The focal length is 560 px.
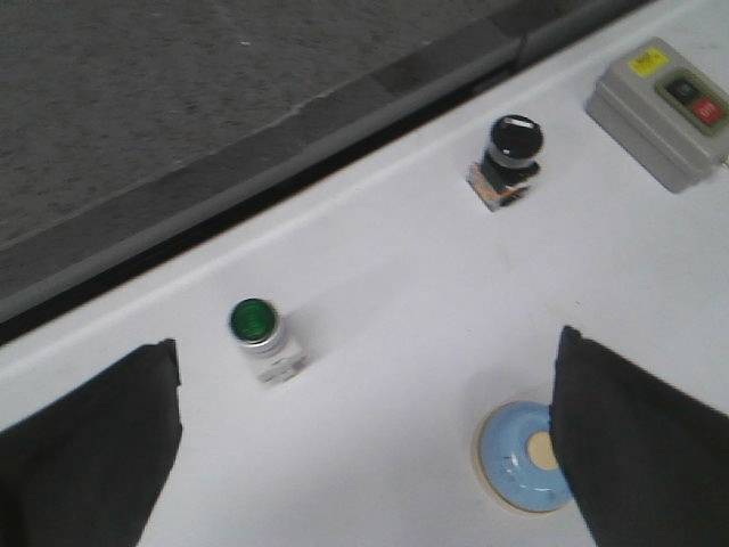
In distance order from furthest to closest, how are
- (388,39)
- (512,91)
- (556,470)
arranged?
(512,91)
(388,39)
(556,470)

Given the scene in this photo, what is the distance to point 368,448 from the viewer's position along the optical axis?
0.334 metres

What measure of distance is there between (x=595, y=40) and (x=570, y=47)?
2.1 cm

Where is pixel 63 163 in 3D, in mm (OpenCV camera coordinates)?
(-162, -45, 301)

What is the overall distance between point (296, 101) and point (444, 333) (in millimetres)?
174

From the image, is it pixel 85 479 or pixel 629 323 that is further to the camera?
pixel 629 323

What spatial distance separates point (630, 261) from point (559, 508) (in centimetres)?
17.6

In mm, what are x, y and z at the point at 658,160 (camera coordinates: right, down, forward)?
(217, -65, 417)

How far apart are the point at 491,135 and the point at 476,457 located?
7.89 inches

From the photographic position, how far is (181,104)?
0.323 meters

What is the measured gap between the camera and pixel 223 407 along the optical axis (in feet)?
1.119

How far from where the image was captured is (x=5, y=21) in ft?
1.140

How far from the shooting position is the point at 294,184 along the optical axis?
41.3 cm

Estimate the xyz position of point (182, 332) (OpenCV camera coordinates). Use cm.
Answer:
(-11.8, 5.4, 36.1)

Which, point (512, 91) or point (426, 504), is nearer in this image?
point (426, 504)

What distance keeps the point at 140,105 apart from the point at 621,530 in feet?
1.039

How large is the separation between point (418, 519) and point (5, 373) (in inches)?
10.37

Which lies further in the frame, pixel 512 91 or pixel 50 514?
pixel 512 91

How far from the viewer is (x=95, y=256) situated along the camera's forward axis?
33.6 centimetres

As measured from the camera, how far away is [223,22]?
354 millimetres

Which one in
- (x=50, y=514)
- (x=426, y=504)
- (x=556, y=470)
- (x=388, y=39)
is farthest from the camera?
(x=388, y=39)

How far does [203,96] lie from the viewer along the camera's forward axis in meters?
0.327

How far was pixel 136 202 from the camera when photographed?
0.305 m
